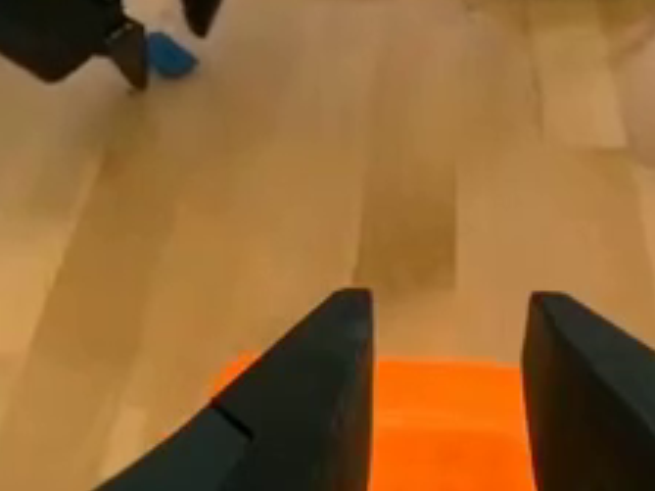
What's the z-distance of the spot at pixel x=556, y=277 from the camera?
44.8 cm
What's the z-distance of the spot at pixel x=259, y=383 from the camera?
8.0 cm
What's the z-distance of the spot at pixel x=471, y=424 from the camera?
38.9 cm
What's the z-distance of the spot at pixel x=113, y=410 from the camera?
40.6 cm
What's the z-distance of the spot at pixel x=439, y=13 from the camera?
60.2 cm
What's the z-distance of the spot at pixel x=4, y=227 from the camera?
48.1 cm
